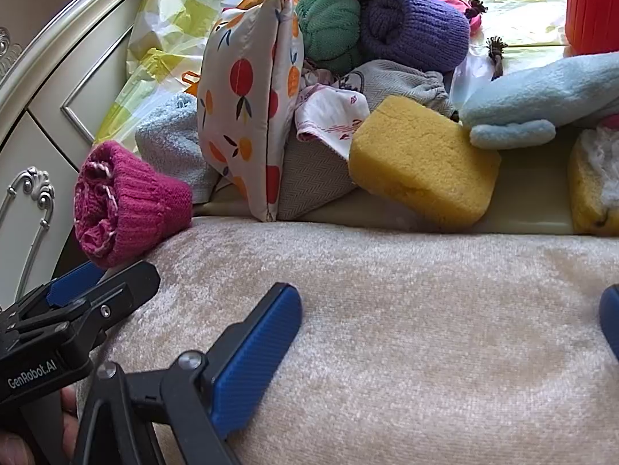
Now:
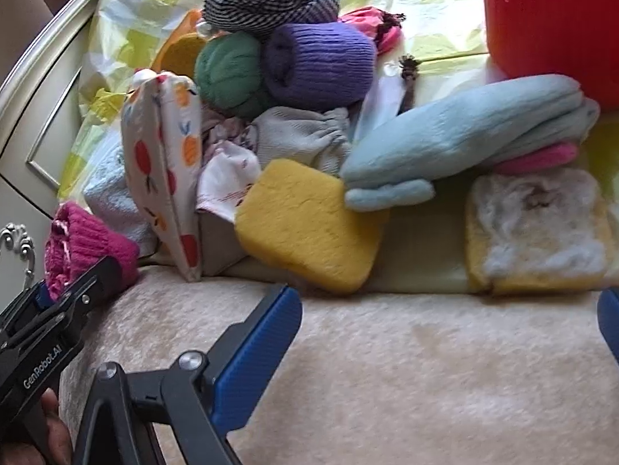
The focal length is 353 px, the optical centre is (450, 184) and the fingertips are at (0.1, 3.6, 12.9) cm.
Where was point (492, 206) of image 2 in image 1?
[602, 150]
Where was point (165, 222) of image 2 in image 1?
[252, 149]
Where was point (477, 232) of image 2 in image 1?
[587, 173]
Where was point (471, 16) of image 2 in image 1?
[545, 16]
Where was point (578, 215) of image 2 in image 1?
out of view
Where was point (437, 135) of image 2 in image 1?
[559, 84]
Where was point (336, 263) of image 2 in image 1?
[460, 192]
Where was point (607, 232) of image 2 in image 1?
out of view
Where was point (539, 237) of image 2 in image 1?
out of view
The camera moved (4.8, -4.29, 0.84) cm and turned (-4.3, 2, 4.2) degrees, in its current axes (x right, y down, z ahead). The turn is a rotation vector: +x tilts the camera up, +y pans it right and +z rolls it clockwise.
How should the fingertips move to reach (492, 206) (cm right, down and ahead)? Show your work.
Same point in image 1: (602, 150)
Lens distortion: too large to triangulate
Estimated depth ≈ 15.3 cm
Right of the camera = (x − centre x) × depth ÷ focal length = (492 − 450) × 15.3 ÷ 353 = 1.8 cm
Down from the camera = (y − centre y) × depth ÷ focal length = (206 − 184) × 15.3 ÷ 353 = 1.0 cm
From the fingertips = (right, down, depth) − fingertips = (1.8, 1.0, 15.3) − (0.1, 3.6, 12.9) = (1.7, -2.6, 2.4) cm
Would the fingertips close on that exact spot? no
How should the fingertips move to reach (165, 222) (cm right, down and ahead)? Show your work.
Same point in image 1: (252, 149)
Lens distortion: too large to triangulate
Estimated depth ≈ 14.7 cm
Right of the camera ≈ -15.7 cm
Down from the camera ≈ 2.1 cm
From the fingertips = (right, down, depth) − fingertips = (-15.7, 2.1, 14.7) − (0.1, 3.6, 12.9) = (-15.8, -1.5, 1.8) cm
Would the fingertips close on that exact spot? no
